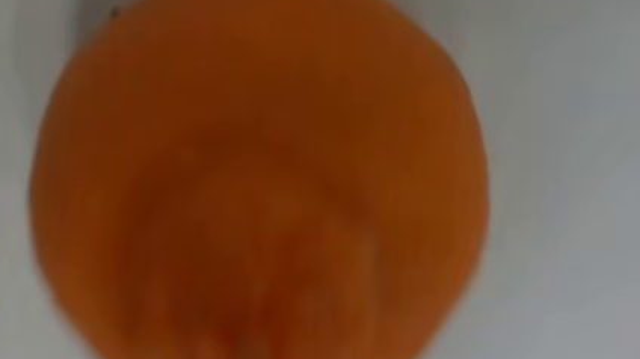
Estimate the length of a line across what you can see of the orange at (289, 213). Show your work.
Physical size ≈ 8.2 cm
Endpoints: (73, 57), (441, 323)
Apparent size = √((441 − 73)² + (323 − 57)²) = 454 px
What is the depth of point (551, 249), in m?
0.214
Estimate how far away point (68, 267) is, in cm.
15.2
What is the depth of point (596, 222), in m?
0.212
